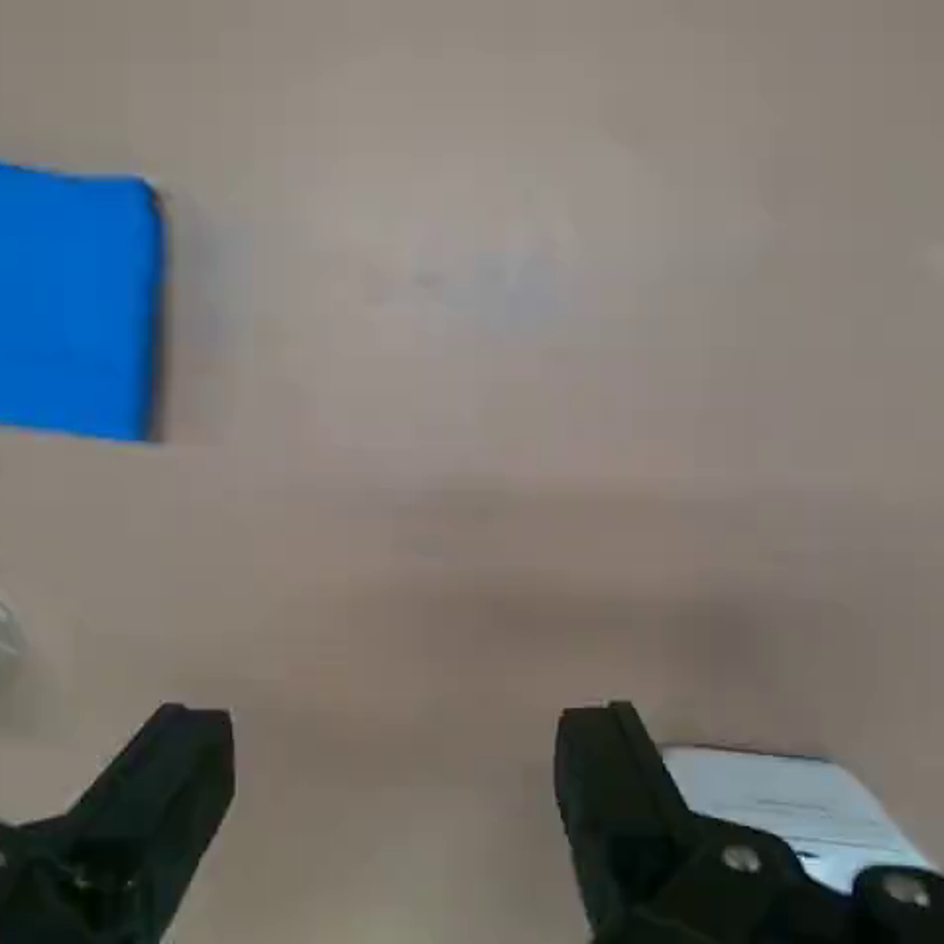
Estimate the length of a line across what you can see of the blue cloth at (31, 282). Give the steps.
Actual size: about 17.7 cm
Edges: (19, 425), (41, 172)
Size in pixels = sqrt((41 - 19)^2 + (425 - 172)^2) = 254 px
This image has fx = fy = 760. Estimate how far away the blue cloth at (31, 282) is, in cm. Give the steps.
Distance from the camera = focal length * actual size / size in pixels = 760 * 17.7 / 254 = 53.0 cm
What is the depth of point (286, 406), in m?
0.56
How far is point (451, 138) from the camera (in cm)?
51.9
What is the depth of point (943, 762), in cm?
54.7
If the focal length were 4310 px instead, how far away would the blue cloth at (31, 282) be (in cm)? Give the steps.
Distance from the camera = focal length * actual size / size in pixels = 4310 * 17.7 / 254 = 300.3 cm
